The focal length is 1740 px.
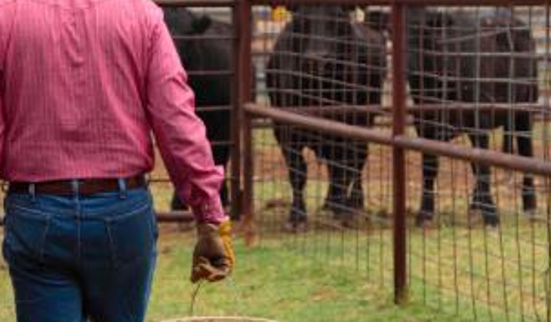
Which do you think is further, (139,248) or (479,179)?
(479,179)

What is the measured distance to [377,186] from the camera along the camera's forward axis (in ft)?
47.3

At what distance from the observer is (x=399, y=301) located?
28.6ft

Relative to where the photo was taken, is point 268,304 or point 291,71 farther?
point 291,71

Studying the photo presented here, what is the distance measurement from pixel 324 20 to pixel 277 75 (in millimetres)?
778

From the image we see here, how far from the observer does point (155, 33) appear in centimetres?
472

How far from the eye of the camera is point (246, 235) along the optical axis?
11005mm

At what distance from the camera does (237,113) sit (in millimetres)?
11006

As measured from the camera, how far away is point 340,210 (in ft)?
38.4

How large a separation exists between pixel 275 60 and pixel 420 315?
13.8 ft

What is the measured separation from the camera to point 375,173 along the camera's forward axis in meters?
15.4

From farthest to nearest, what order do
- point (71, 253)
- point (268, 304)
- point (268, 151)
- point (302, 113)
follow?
1. point (268, 151)
2. point (302, 113)
3. point (268, 304)
4. point (71, 253)

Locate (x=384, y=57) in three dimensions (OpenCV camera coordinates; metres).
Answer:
(0.74, -0.71, 11.84)

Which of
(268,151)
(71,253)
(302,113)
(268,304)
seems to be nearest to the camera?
(71,253)

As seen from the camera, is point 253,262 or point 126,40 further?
point 253,262

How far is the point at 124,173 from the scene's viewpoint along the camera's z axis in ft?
15.3

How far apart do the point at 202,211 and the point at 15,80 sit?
63 centimetres

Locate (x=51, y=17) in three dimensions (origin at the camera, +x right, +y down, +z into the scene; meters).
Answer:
(-0.59, -0.38, 4.61)

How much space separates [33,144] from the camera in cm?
461

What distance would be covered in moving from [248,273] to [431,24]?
369 cm

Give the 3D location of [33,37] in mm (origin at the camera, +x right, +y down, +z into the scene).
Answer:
(-641, -328, 4599)

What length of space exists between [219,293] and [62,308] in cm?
466

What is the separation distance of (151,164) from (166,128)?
0.55ft
